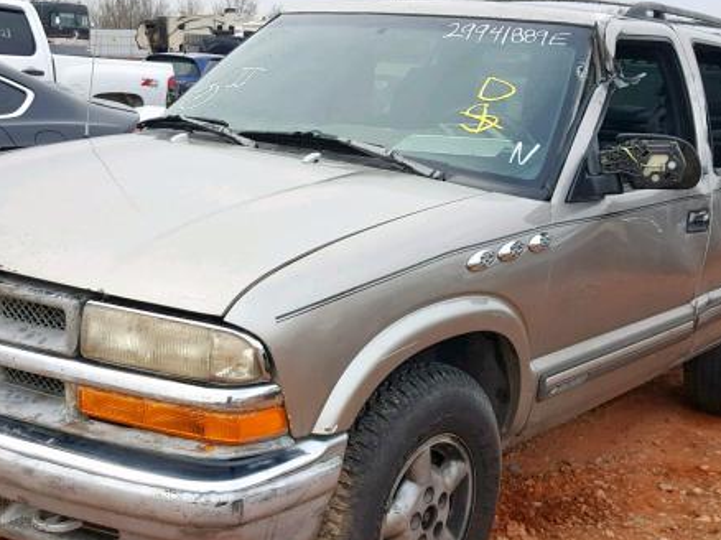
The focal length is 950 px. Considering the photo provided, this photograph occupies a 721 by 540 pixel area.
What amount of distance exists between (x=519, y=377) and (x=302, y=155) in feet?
3.37

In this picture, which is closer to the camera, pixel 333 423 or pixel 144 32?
pixel 333 423

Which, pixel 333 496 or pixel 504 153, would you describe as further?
pixel 504 153

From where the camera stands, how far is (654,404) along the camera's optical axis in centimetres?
522

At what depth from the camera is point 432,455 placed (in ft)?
9.14

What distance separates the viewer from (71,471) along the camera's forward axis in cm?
210

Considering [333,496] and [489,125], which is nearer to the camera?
[333,496]

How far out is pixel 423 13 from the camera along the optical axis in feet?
12.2

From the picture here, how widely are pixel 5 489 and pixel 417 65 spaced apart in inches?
81.9

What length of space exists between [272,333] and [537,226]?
3.83 feet

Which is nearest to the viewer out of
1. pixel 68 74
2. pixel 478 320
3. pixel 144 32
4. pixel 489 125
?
pixel 478 320

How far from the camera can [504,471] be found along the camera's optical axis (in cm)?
415

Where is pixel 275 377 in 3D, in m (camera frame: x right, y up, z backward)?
(-0.19, -0.24, -2.14)

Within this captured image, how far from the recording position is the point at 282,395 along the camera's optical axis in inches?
84.7

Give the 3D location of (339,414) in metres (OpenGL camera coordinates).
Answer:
(-0.05, -0.34, -2.27)

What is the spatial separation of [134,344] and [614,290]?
191 cm

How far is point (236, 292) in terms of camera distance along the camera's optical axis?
7.05 ft

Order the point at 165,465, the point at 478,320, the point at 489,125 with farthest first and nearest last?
the point at 489,125 → the point at 478,320 → the point at 165,465

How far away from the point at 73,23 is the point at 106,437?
2196 cm

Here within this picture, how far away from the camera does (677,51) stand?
4.00 m

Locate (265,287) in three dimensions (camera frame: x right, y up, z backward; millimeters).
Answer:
(-217, -40, -2178)

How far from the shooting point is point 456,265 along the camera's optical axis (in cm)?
265

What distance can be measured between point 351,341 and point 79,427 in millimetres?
673
